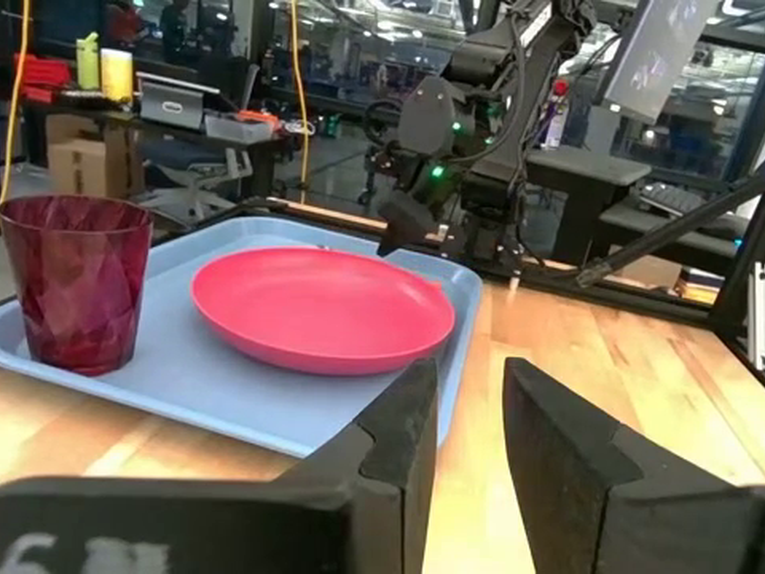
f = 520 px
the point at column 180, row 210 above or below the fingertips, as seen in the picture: above
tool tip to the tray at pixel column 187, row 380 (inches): 13.9
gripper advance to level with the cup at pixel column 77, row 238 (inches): 9.0
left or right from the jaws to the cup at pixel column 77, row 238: left
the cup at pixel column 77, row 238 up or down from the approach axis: down
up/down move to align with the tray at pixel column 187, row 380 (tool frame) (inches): down: 5.8
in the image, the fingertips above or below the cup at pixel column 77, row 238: below
